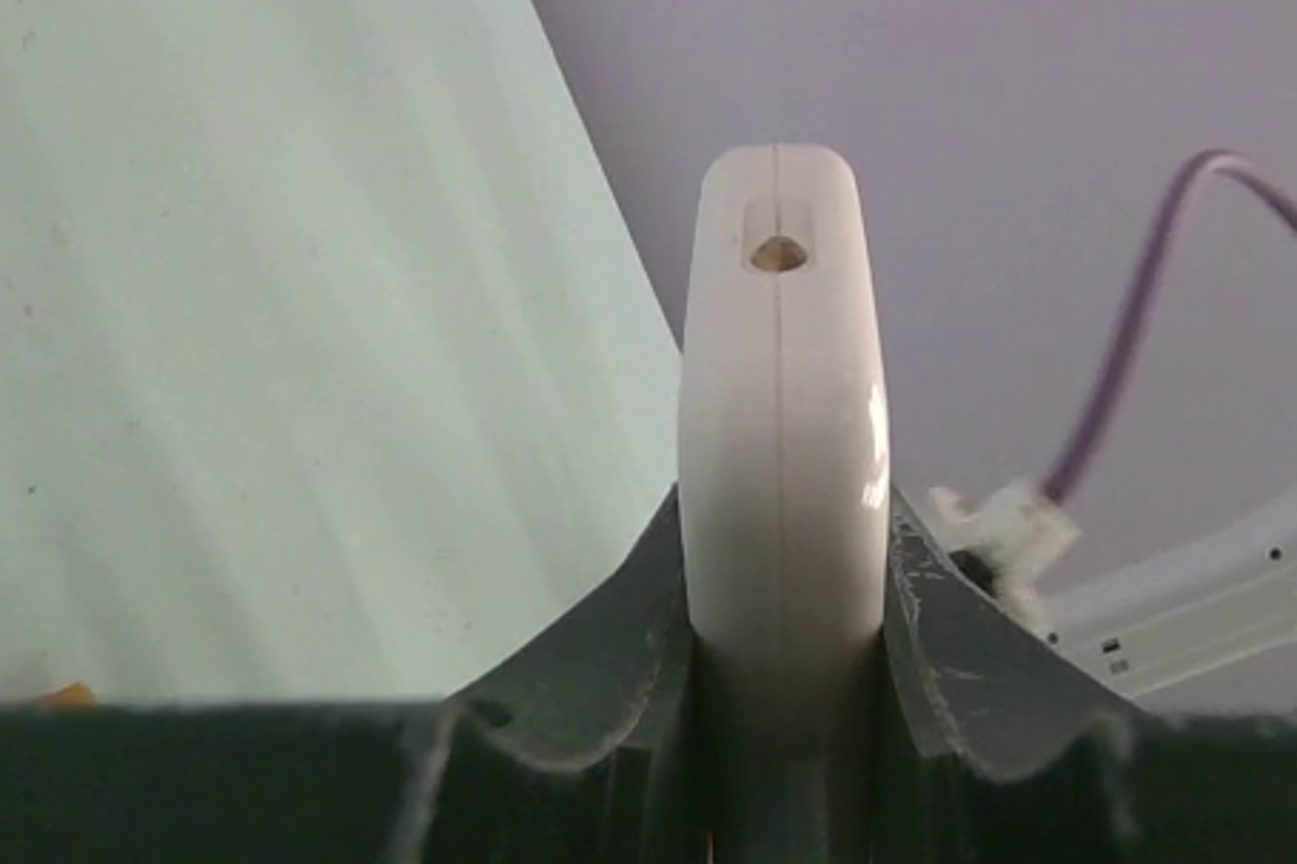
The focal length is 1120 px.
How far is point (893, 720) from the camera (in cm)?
9.2
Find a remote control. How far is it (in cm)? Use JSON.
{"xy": [782, 414], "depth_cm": 9.2}
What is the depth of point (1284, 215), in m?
0.771
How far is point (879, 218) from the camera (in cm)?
83.6
